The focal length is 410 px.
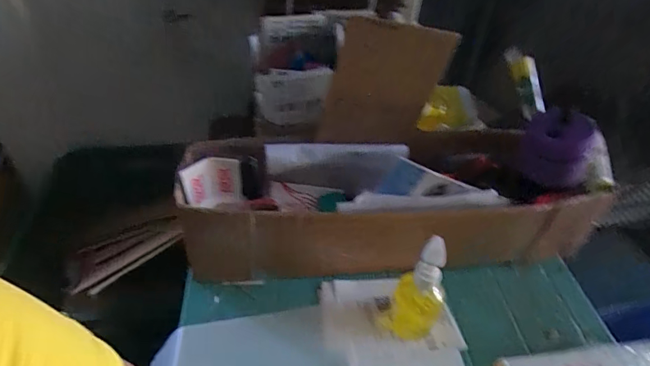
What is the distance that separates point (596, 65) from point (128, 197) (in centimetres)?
140.6

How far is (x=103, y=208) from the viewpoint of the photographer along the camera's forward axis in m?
0.97

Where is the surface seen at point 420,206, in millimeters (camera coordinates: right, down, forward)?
(127, 31, 542)

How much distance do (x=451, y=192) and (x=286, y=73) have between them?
276 mm

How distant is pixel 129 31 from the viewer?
72.4 centimetres

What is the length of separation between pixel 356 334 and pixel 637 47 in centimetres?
124.6

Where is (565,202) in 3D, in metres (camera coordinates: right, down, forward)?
(0.333, 0.028, 0.567)

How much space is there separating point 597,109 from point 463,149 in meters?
1.00

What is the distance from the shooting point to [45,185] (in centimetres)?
94.2

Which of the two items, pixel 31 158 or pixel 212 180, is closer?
pixel 212 180

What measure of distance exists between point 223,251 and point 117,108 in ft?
1.66

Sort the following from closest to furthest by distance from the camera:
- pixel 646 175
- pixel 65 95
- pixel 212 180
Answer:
pixel 212 180, pixel 65 95, pixel 646 175

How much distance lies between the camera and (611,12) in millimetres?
1147

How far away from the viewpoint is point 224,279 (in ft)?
1.99

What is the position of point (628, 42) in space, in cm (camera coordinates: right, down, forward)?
(89.1, -41.1, 120.3)

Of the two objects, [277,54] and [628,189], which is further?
[628,189]

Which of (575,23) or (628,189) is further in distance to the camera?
(628,189)

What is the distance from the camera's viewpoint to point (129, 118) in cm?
91.9

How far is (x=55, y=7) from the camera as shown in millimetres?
847

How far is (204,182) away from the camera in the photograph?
56.1 cm

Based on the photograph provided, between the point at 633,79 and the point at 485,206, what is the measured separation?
1102 millimetres

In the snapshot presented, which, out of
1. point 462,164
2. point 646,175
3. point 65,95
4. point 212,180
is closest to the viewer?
point 212,180

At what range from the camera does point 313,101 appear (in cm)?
60.4
